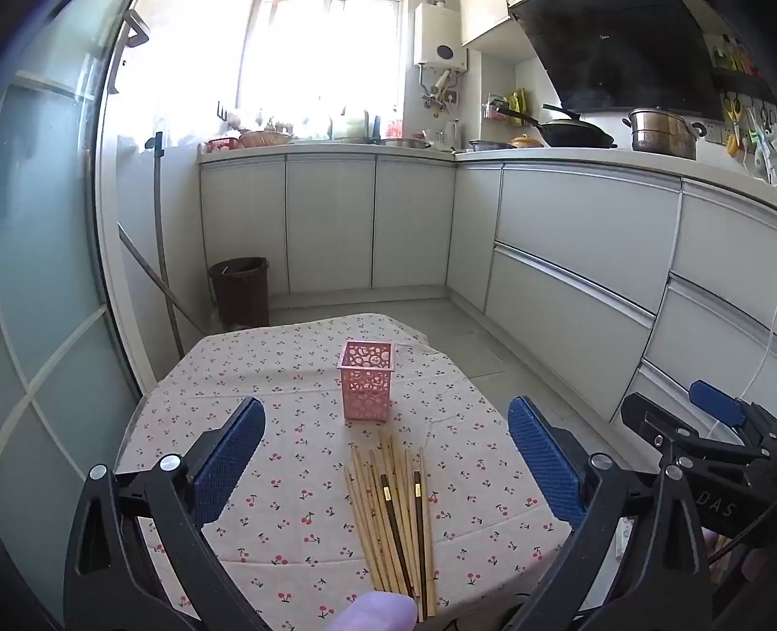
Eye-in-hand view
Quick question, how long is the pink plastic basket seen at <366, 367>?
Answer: 122 millimeters
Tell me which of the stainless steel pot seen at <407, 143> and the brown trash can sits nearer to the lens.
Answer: the brown trash can
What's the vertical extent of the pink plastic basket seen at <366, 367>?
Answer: 99 millimeters
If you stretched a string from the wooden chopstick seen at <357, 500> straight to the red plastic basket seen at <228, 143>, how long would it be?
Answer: 1449 millimeters
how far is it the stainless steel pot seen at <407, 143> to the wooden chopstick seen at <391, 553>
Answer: 1611 millimeters
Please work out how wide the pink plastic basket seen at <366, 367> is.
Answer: 69 millimeters
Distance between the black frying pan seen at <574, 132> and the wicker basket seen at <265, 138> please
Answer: 1311 millimeters
